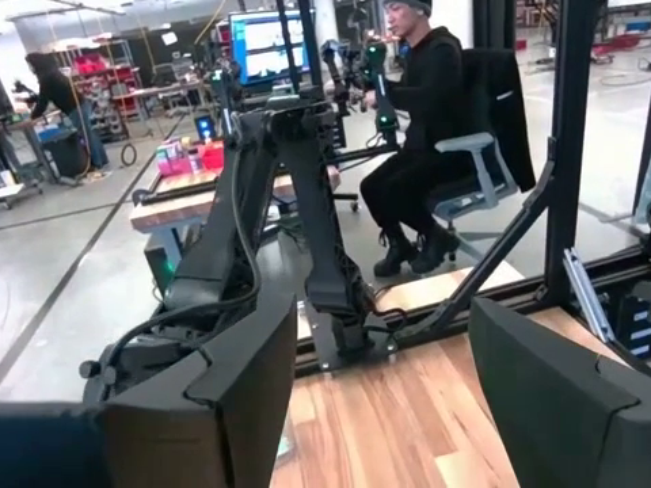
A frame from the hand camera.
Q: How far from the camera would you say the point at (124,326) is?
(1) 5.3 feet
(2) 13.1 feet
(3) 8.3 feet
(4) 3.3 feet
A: (3)
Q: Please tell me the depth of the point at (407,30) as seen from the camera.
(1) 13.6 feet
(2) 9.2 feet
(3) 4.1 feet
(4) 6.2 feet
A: (4)
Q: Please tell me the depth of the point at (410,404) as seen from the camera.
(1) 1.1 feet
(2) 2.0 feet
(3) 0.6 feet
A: (2)
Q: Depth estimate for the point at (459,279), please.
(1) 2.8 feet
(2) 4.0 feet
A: (1)
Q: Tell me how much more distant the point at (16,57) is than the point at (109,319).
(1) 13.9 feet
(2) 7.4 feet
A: (2)
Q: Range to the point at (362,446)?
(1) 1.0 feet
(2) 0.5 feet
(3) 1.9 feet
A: (3)
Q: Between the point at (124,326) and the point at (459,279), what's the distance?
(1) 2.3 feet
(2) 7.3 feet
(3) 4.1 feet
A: (2)
